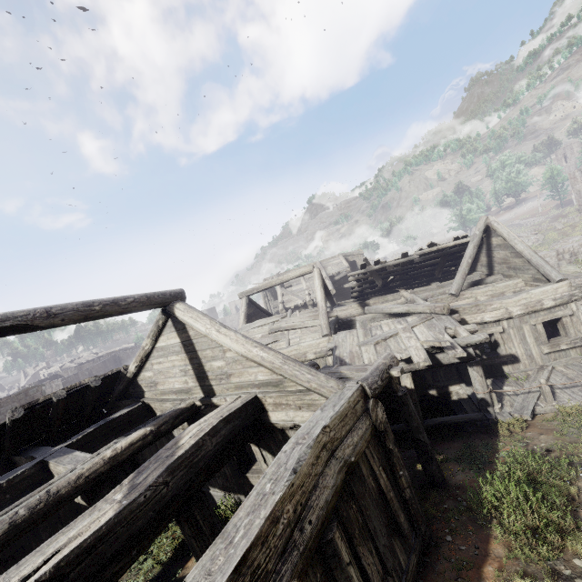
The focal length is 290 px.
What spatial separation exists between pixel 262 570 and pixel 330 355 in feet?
34.0

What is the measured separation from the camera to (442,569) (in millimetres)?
5020

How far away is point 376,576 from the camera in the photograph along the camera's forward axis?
3908 millimetres

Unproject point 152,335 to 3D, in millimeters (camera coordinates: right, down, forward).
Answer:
(-3796, 1207, 7965)

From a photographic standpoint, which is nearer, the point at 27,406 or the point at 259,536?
the point at 259,536

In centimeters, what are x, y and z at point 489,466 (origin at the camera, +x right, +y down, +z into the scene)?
(528, 468, 773)

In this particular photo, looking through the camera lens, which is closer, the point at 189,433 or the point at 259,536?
the point at 259,536

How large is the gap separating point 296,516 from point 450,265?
1877cm

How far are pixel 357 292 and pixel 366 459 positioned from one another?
1582 cm

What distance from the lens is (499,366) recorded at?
11672mm

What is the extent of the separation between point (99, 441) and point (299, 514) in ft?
21.5

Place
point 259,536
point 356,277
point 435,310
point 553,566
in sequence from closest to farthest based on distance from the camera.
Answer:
1. point 259,536
2. point 553,566
3. point 435,310
4. point 356,277

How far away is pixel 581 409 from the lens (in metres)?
8.66

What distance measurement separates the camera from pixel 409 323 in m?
11.5

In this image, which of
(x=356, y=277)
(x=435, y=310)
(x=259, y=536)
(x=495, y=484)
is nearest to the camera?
(x=259, y=536)

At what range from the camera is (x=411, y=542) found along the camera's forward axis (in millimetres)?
5113

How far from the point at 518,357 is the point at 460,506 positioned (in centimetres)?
763

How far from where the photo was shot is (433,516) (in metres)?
6.33

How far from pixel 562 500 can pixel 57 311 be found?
1016 centimetres

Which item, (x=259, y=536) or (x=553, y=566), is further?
(x=553, y=566)

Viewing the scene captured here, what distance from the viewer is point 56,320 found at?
5621mm

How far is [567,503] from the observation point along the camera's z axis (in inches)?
231

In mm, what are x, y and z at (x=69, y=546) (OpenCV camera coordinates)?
(-2564, 2964, 3369)
